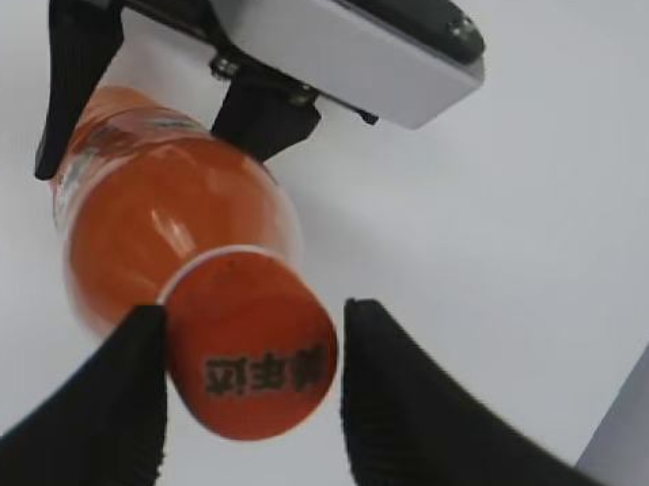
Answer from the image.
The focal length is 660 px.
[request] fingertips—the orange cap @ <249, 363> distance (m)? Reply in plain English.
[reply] The gap from the gripper tips to the orange cap @ <249, 363> is around 0.012 m.
